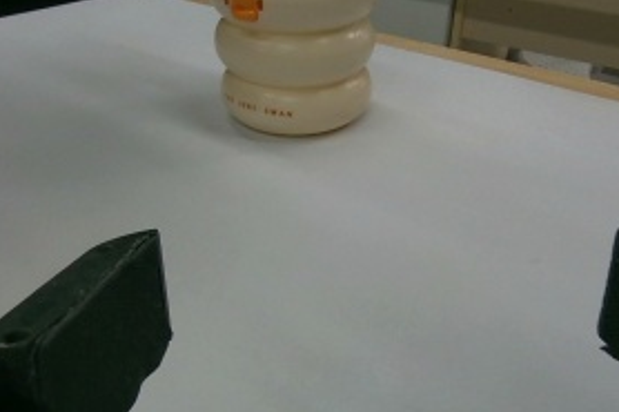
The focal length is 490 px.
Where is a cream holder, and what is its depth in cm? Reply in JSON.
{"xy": [295, 34], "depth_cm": 27.5}
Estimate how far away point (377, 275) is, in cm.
21.6
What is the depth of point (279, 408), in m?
0.163
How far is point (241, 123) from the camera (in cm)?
33.2
